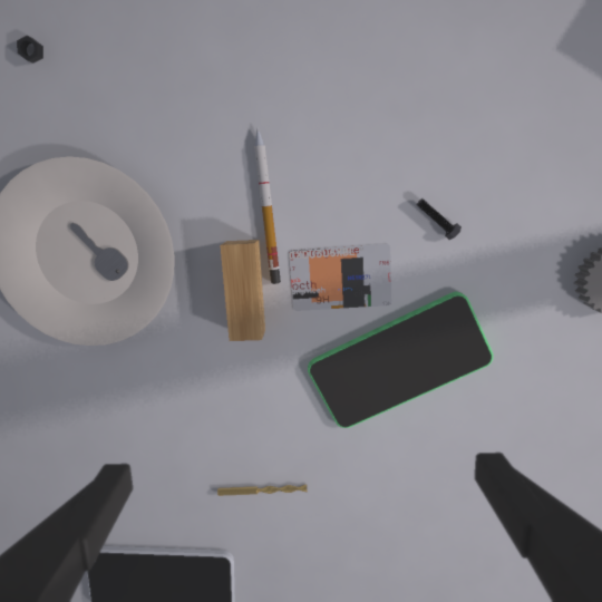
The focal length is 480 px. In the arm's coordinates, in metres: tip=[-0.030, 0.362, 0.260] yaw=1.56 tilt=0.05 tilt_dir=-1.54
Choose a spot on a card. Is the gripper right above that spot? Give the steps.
Card: at (340, 277)
Going straight down, the gripper lands at: (313, 275)
Offset right in the picture ≈ 0.023 m
Offset up in the picture ≈ -0.002 m
Picture right, in the arm's axes = (cos(yaw), sin(yaw)) = (cos(1.56), sin(1.56)) = (0.011, 1.000)
Picture up, in the arm's axes = (-sin(yaw), cos(yaw)) = (-1.000, 0.011)
Move = offset right × picture right + offset up × picture up = 0.023 × (0.011, 1.000) + (-0.002) × (-1.000, 0.011) = (0.002, 0.023) m
Goal = tip + move = (-0.030, 0.362) + (0.002, 0.023) = (-0.028, 0.385) m
Distance to move = √(0.002² + 0.023²) = 0.023 m
Lined up (within 0.02 m)? 0.023 ≥ 0.02, so no
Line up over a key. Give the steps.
Key: at (104, 256)
Going straight down, the gripper lands at: (313, 275)
Offset right in the picture ≈ -0.179 m
Offset up in the picture ≈ 0.021 m
Picture right, in the arm's axes = (cos(yaw), sin(yaw)) = (cos(1.56), sin(1.56)) = (0.011, 1.000)
Picture up, in the arm's axes = (-sin(yaw), cos(yaw)) = (-1.000, 0.011)
Move = offset right × picture right + offset up × picture up = -0.179 × (0.011, 1.000) + 0.021 × (-1.000, 0.011) = (-0.023, -0.179) m
Goal = tip + move = (-0.030, 0.362) + (-0.023, -0.179) = (-0.053, 0.183) m
Distance to move = √((-0.023)² + (-0.179)²) = 0.180 m
Lined up before moving (within 0.02 m)? 0.180 ≥ 0.02, so no
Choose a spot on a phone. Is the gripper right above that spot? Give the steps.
Phone: at (401, 360)
Going straight down, the gripper lands at: (313, 275)
Offset right in the picture ≈ 0.076 m
Offset up in the picture ≈ -0.077 m
Picture right, in the arm's axes = (cos(yaw), sin(yaw)) = (cos(1.56), sin(1.56)) = (0.011, 1.000)
Picture up, in the arm's axes = (-sin(yaw), cos(yaw)) = (-1.000, 0.011)
Move = offset right × picture right + offset up × picture up = 0.076 × (0.011, 1.000) + (-0.077) × (-1.000, 0.011) = (0.078, 0.075) m
Goal = tip + move = (-0.030, 0.362) + (0.078, 0.075) = (0.048, 0.437) m
Distance to move = √(0.078² + 0.075²) = 0.108 m
Lined up (within 0.02 m)? 0.108 ≥ 0.02, so no
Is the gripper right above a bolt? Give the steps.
Bolt: at (439, 220)
Going straight down, the gripper lands at: (313, 275)
Offset right in the picture ≈ 0.104 m
Offset up in the picture ≈ 0.045 m
Picture right, in the arm's axes = (cos(yaw), sin(yaw)) = (cos(1.56), sin(1.56)) = (0.011, 1.000)
Picture up, in the arm's axes = (-sin(yaw), cos(yaw)) = (-1.000, 0.011)
Move = offset right × picture right + offset up × picture up = 0.104 × (0.011, 1.000) + 0.045 × (-1.000, 0.011) = (-0.044, 0.104) m
Goal = tip + move = (-0.030, 0.362) + (-0.044, 0.104) = (-0.074, 0.466) m
Distance to move = √((-0.044)² + 0.104²) = 0.113 m
Lined up (within 0.02 m)? 0.113 ≥ 0.02, so no
